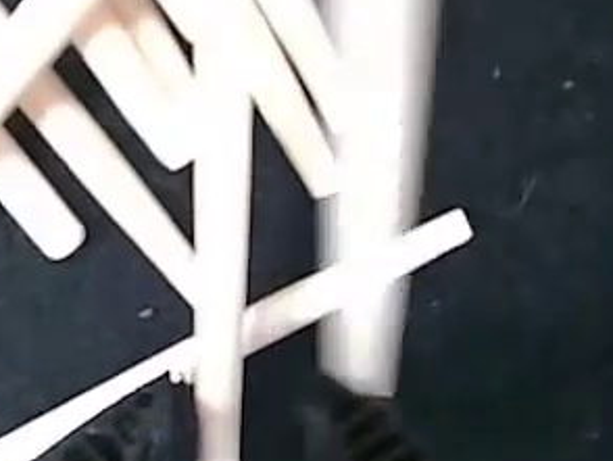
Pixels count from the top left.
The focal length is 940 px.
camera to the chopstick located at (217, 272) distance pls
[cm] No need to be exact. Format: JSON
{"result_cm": 12}

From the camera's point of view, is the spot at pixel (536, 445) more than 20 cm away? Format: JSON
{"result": false}

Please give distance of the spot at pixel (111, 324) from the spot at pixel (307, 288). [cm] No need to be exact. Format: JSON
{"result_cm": 3}

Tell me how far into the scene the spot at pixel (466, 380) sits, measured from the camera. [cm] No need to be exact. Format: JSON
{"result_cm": 13}

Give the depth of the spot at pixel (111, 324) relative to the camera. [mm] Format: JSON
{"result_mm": 125}

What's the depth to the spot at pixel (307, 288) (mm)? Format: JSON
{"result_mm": 122}

